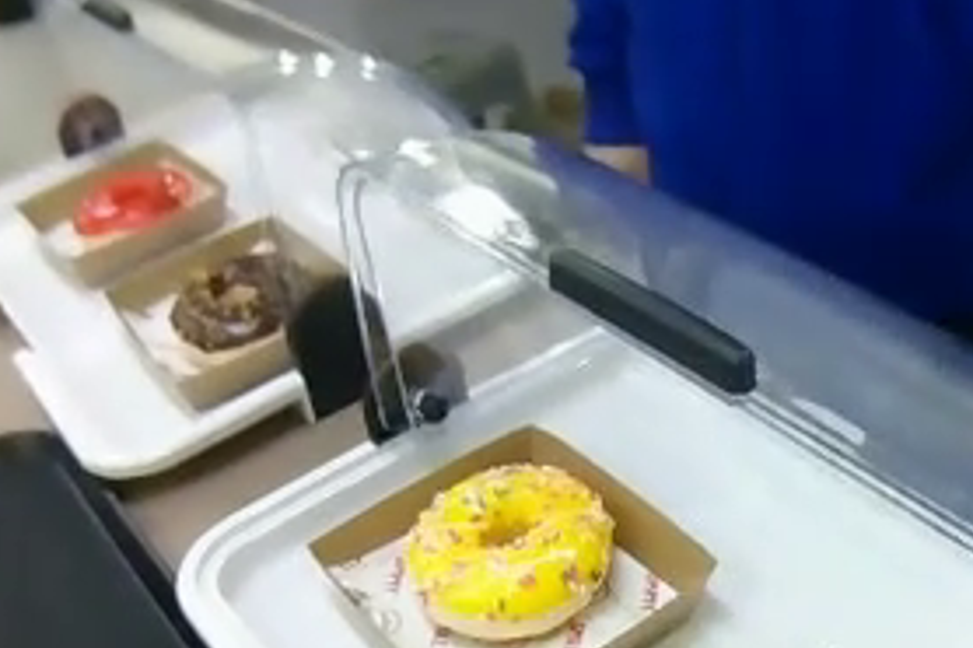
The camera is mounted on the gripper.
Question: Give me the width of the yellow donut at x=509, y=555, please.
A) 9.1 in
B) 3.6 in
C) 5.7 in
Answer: B

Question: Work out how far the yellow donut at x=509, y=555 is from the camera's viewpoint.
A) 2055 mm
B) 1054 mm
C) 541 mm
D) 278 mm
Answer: C

